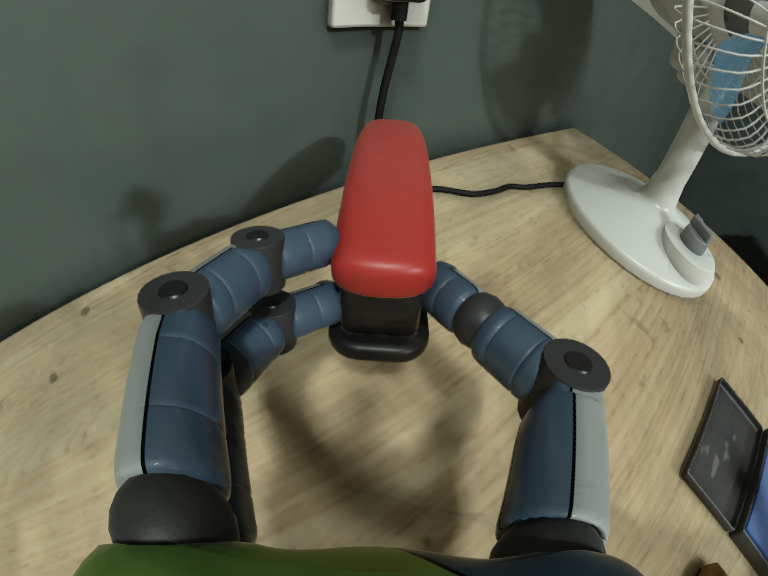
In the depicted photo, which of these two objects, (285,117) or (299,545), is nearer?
(299,545)

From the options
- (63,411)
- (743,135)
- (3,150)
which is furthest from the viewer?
(743,135)

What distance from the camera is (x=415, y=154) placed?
0.494ft

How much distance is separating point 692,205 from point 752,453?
84.57 inches

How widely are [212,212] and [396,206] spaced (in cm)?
18.1

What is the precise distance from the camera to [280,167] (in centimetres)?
25.6

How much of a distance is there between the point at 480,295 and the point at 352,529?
0.398 feet

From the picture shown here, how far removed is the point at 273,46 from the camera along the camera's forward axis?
0.185 m

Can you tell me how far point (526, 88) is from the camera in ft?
1.203

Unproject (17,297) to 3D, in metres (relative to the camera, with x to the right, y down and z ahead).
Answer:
(-0.260, 0.007, 0.162)

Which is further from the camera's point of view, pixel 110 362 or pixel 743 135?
pixel 743 135

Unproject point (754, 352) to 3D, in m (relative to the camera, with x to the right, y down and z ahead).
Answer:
(0.386, 0.067, 0.230)

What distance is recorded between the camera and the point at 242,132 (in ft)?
0.709

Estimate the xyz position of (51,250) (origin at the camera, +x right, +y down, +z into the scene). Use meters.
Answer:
(-0.221, -0.025, 0.168)

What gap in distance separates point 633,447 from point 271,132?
319 millimetres

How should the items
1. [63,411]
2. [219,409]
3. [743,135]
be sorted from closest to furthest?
[219,409] → [63,411] → [743,135]

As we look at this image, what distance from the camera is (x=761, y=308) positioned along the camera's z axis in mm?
277

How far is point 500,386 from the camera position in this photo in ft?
0.643

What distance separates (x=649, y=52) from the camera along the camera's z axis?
1.651 ft

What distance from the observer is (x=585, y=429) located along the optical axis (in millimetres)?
61

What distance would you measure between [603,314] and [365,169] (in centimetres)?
21.3

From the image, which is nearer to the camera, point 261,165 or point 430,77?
point 261,165

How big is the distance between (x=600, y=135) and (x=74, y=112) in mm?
816
